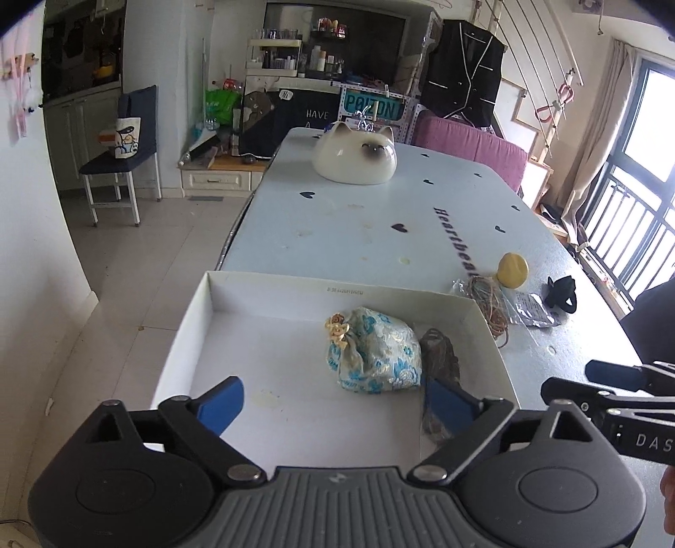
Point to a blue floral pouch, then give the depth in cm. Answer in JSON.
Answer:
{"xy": [375, 352], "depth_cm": 25.4}

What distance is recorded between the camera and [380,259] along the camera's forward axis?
423 millimetres

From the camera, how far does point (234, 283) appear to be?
286 millimetres

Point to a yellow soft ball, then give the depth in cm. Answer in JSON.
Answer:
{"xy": [512, 269], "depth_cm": 40.9}

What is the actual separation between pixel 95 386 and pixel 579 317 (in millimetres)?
1459

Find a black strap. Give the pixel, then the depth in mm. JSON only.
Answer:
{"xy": [563, 292], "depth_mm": 411}

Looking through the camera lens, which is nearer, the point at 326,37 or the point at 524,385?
the point at 524,385

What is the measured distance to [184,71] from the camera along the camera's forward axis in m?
1.387

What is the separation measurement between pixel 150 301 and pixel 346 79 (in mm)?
1684

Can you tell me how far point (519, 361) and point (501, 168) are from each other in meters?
1.798

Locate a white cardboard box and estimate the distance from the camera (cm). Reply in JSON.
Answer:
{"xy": [262, 295], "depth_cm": 29.6}

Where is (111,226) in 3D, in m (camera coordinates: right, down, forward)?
(-1.458, -0.530, 1.606)

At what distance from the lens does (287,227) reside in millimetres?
445

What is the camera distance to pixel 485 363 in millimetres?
271

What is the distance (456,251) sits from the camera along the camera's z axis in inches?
18.87

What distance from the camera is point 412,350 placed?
277 mm

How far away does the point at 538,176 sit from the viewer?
181.4 cm

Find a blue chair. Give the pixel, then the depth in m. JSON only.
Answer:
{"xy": [105, 164], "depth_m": 1.291}

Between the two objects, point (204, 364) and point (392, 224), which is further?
point (392, 224)

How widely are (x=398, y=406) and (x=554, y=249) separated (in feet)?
1.931

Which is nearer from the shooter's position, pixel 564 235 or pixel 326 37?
pixel 326 37

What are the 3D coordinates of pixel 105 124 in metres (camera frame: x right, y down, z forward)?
(-1.577, -1.250, 1.431)

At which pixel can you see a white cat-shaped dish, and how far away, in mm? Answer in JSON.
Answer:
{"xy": [354, 158], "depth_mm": 559}
